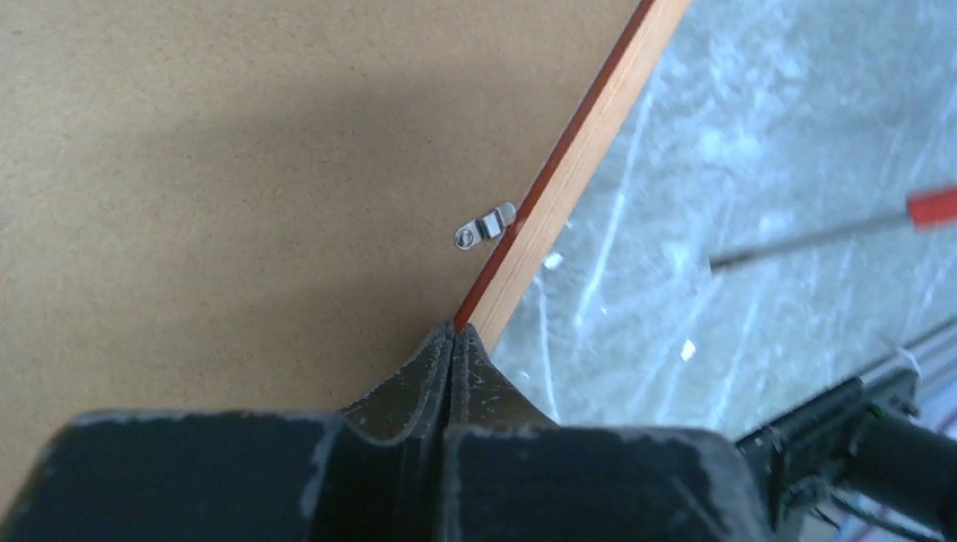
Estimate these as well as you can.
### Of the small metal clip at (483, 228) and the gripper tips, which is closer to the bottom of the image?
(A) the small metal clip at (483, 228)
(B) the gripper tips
B

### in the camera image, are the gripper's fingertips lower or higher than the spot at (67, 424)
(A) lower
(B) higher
B

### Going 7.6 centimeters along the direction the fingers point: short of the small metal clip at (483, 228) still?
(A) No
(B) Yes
A

